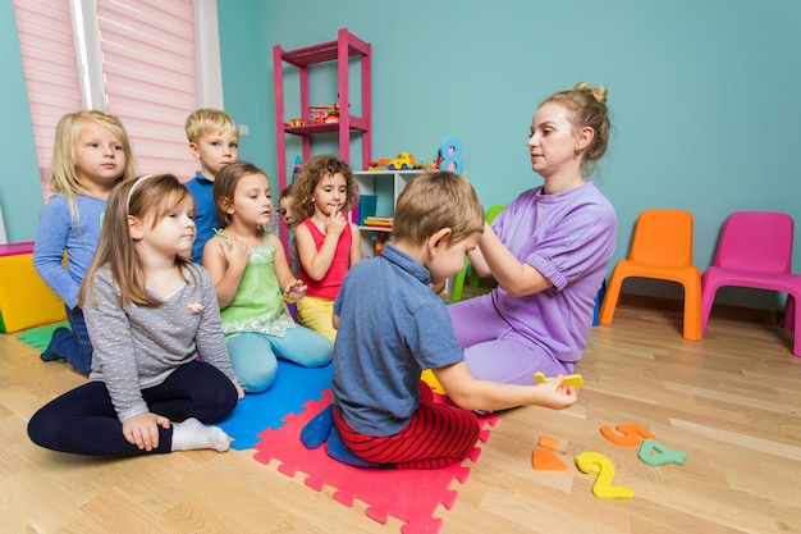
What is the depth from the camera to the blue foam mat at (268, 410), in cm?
130.4
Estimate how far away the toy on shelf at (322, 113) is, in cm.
318.6
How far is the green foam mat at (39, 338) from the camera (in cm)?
180.3
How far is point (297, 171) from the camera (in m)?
3.436
